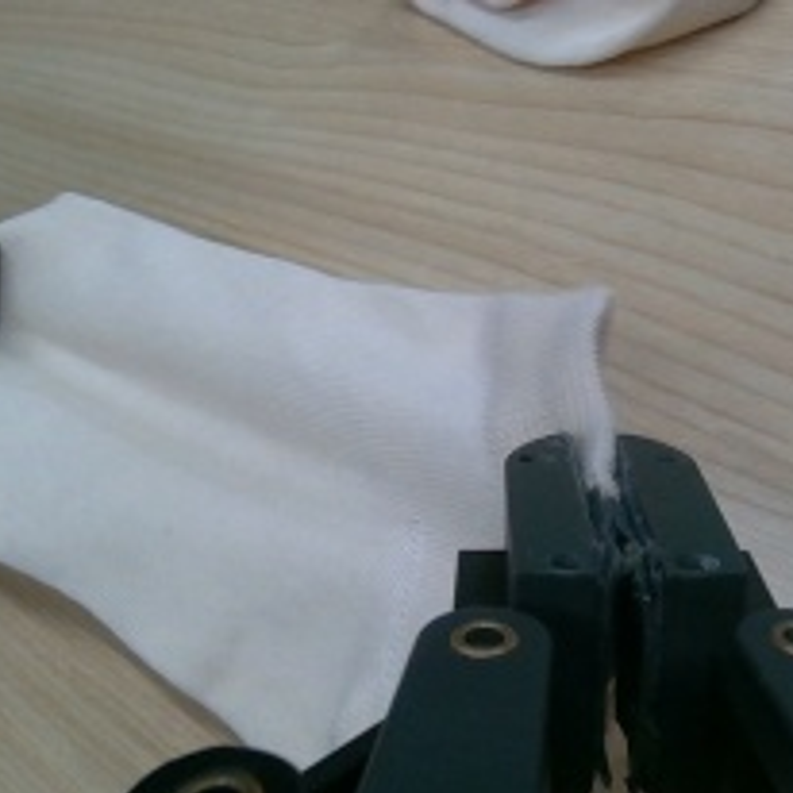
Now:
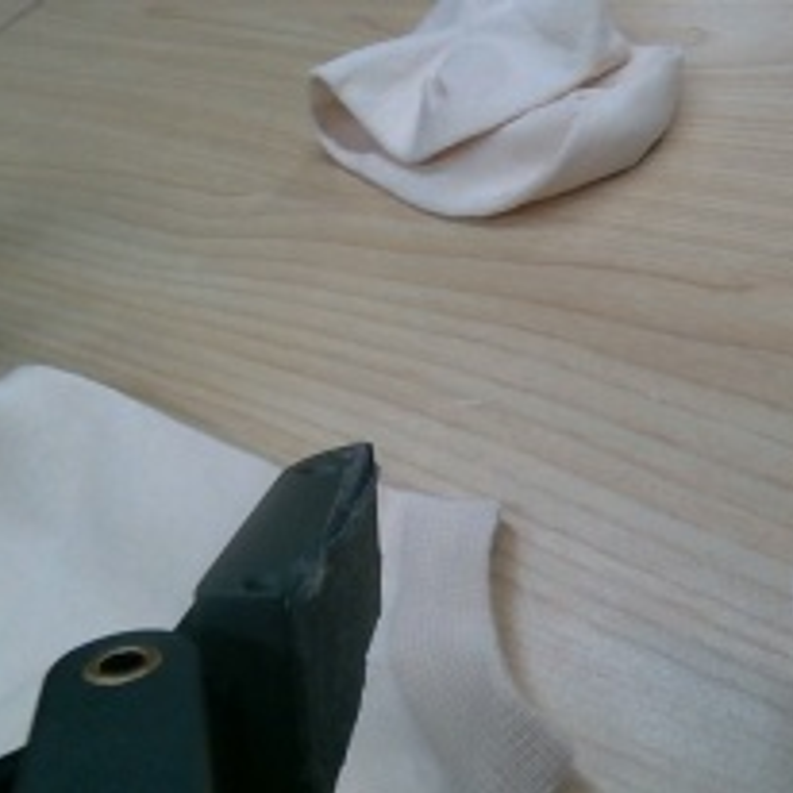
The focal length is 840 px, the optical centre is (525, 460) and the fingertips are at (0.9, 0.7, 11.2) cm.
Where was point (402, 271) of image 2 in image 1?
[493, 124]
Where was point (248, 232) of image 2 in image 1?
[325, 84]
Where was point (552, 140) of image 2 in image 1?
out of view
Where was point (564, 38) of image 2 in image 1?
out of view
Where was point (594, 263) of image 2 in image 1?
[706, 116]
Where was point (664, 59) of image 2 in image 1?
out of view
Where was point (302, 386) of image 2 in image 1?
[390, 242]
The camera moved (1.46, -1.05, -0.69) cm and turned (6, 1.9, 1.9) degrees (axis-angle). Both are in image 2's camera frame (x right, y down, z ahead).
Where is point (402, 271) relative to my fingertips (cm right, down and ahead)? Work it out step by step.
In image 1: (493, 124)
Lens distortion: small
Without the rotation = (493, 124) rotated by (-6, -1.9, -1.9) degrees = (457, 223)
Parallax in x = 457 − 402 = 55 px
Pixels from centre = 457 − 525 = -68 px
Depth = (focal length × move right − pixels from centre × move ahead) ÷ parallax = (840 × 1.46 − (-68) × (-0.69)) ÷ 55 = (1226.4 − 46.92) ÷ 55 = 1179.48 ÷ 55 = 21.4 cm
Right of the camera = (x − centre x) × depth ÷ focal length = (402 − 525) × 21.4 ÷ 840 = -3.1 cm
Down from the camera = (y − centre y) × depth ÷ focal length = (271 − 460) × 21.4 ÷ 840 = -4.8 cm
Offset = (right, down, depth) − fingertips = (-3.1, -4.8, 21.4) − (0.9, 0.7, 11.2) = (-4.0, -5.5, 10.2) cm
Between the fingers? no
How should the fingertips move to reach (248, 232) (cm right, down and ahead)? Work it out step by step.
In image 1: (325, 84)
Lens distortion: small
Without the rotation = (325, 84) rotated by (-6, -1.9, -1.9) degrees = (293, 189)
Parallax in x = 293 − 248 = 45 px
Pixels from centre = 293 − 525 = -232 px
Depth = (focal length × move right − pixels from centre × move ahead) ÷ parallax = (840 × 1.46 − (-232) × (-0.69)) ÷ 45 = (1226.4 − 160.08) ÷ 45 = 1066.32 ÷ 45 = 23.7 cm
Right of the camera = (x − centre x) × depth ÷ focal length = (248 − 525) × 23.7 ÷ 840 = -7.8 cm
Down from the camera = (y − centre y) × depth ÷ focal length = (232 − 460) × 23.7 ÷ 840 = -6.4 cm
Offset = (right, down, depth) − fingertips = (-7.8, -6.4, 23.7) − (0.9, 0.7, 11.2) = (-8.7, -7.1, 12.5) cm
Between the fingers? no
